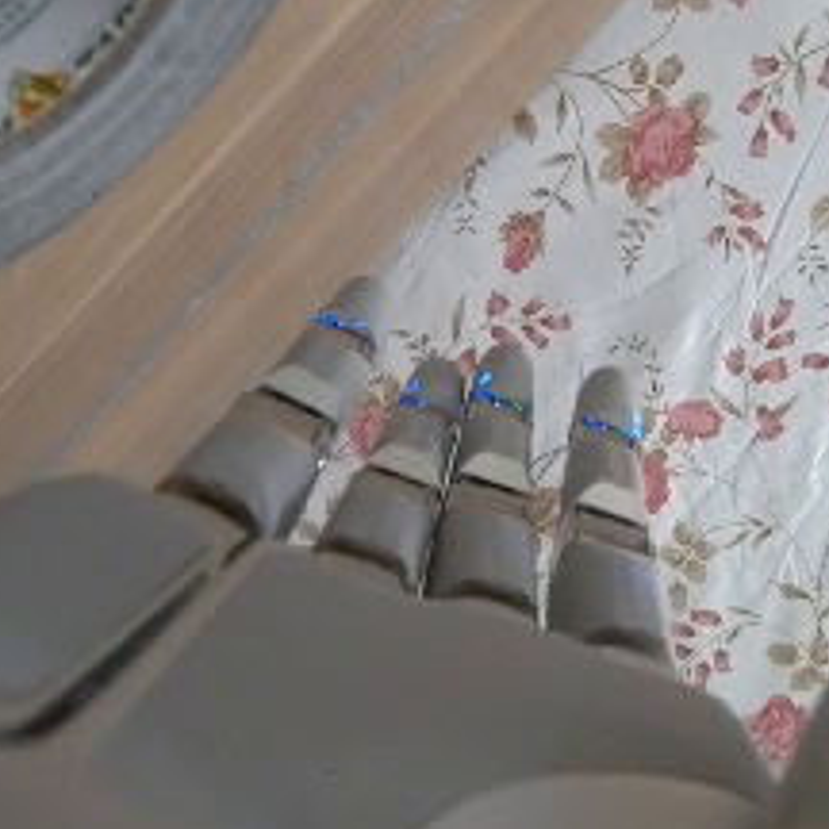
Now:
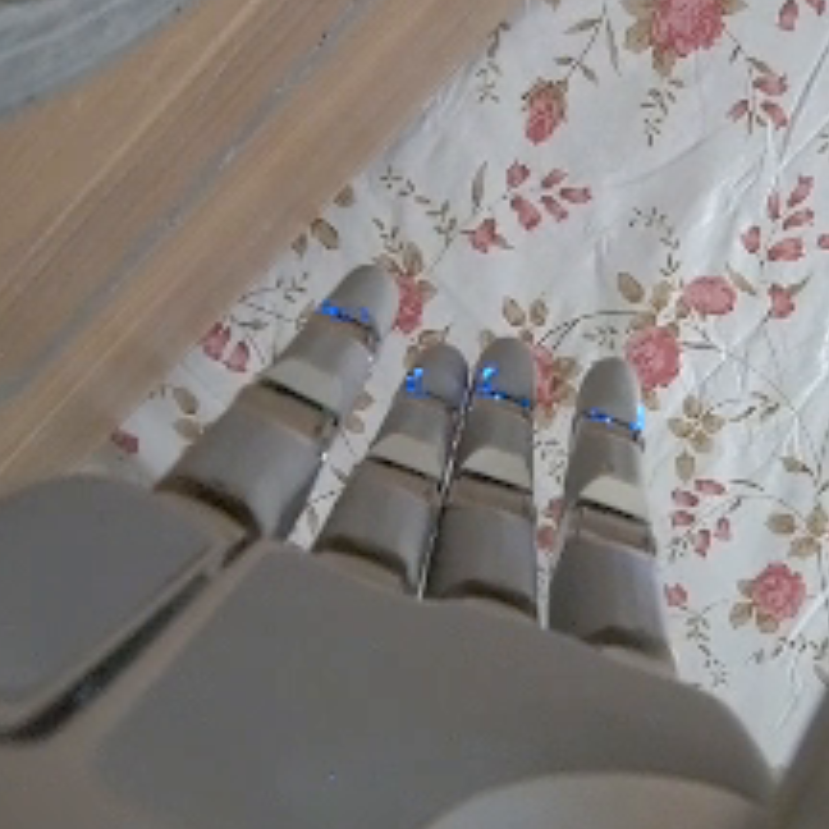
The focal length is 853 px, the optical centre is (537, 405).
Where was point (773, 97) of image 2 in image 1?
[749, 223]
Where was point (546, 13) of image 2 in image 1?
[522, 149]
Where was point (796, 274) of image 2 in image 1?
[782, 395]
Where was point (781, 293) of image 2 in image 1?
[768, 415]
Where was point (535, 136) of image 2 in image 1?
[513, 266]
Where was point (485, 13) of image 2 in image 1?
[461, 151]
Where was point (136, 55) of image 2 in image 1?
[85, 220]
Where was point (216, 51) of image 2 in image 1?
[175, 209]
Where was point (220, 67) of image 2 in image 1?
[180, 223]
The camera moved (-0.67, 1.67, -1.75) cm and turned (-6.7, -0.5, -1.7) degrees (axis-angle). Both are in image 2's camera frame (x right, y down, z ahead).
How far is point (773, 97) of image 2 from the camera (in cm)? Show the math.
In image 1: (749, 223)
Lens distortion: small, but non-square pixels can throw off triangulation
Depth ≈ 64.8 cm
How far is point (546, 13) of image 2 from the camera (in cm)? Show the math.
In image 1: (522, 149)
Lens distortion: small, but non-square pixels can throw off triangulation
Depth ≈ 64.7 cm
